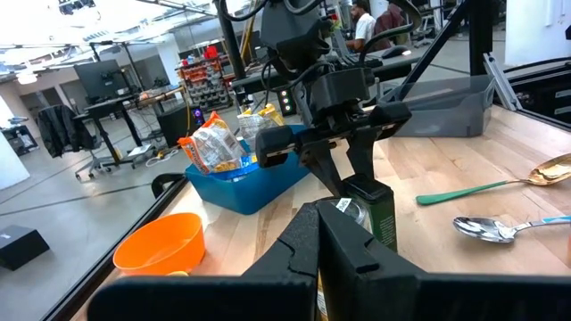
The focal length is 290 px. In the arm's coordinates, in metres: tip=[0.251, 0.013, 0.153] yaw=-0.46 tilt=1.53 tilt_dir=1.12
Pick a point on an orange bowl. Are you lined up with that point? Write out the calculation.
Orange bowl: pixel (163, 235)
Where the gripper would land if lowered straight down: below the image
Offset right in the image: about -0.246 m
Offset up in the image: about 0.270 m
Image right, in the arm's axes = (cos(yaw), sin(yaw)) = (cos(-0.46), sin(-0.46)) = (0.896, -0.444)
Image up, in the arm's axes = (-sin(yaw), cos(yaw)) = (0.444, 0.896)
Move = offset right * image right + offset up * image up = -0.246 * (0.896, -0.444) + 0.270 * (0.444, 0.896) = (-0.101, 0.351) m
Target = tip + move = (0.251, 0.013) + (-0.101, 0.351) = (0.150, 0.364) m
Distance to move = sqrt((-0.101)^2 + 0.351^2) = 0.365 m
Lined up (within 0.02 m)? 0.365 >= 0.02, so no
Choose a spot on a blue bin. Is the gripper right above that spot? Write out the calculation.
Blue bin: pixel (244, 195)
Where the gripper would land if lowered straight down: below the image
Offset right in the image: about -0.119 m
Offset up in the image: about 0.317 m
Image right, in the arm's axes = (cos(yaw), sin(yaw)) = (cos(-0.46), sin(-0.46)) = (0.896, -0.444)
Image up, in the arm's axes = (-sin(yaw), cos(yaw)) = (0.444, 0.896)
Move = offset right * image right + offset up * image up = -0.119 * (0.896, -0.444) + 0.317 * (0.444, 0.896) = (0.034, 0.337) m
Target = tip + move = (0.251, 0.013) + (0.034, 0.337) = (0.285, 0.350) m
Distance to move = sqrt(0.034^2 + 0.337^2) = 0.339 m
Lined up (within 0.02 m)? 0.339 >= 0.02, so no
